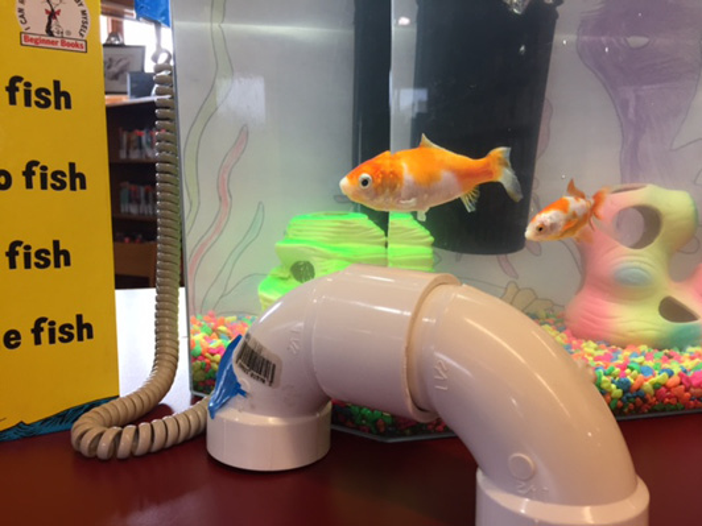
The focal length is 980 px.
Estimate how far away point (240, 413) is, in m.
0.51
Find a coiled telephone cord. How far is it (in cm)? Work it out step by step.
Location: (162, 373)
Edge pixels: (135, 452), (170, 65)
Size in pixels = √((170 - 135)² + (452 - 65)²) = 389 px
True size ≈ 23.6 cm
Distance from the camera = focal length · true size / size in pixels = 980 · 23.6 / 389 = 59.5 cm
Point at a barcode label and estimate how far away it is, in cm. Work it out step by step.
Location: (257, 361)
Edge pixels: (243, 343), (273, 381)
Size in pixels = √((273 - 243)² + (381 - 343)²) = 48 px
True size ≈ 2.5 cm
Distance from the camera = focal length · true size / size in pixels = 980 · 2.5 / 48 = 51.0 cm
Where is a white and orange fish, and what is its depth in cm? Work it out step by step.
Location: (426, 178)
Edge pixels: (339, 185), (513, 172)
Size in pixels = √((513 - 339)² + (185 - 172)²) = 174 px
True size ≈ 9.8 cm
Distance from the camera = focal length · true size / size in pixels = 980 · 9.8 / 174 = 55.2 cm
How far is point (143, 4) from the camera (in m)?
0.62
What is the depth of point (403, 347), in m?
0.45
